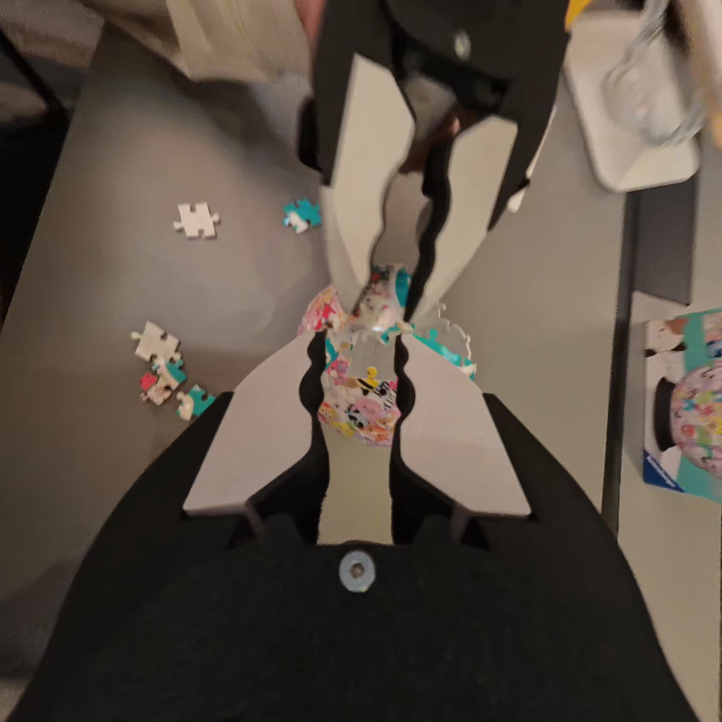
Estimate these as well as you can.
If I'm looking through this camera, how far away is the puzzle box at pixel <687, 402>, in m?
0.321 meters

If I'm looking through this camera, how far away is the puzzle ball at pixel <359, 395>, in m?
0.170 meters

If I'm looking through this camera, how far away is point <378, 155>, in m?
0.118 meters

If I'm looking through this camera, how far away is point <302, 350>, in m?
0.112 meters

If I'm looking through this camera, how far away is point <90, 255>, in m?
0.250 meters

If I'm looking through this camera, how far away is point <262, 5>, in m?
0.183 meters

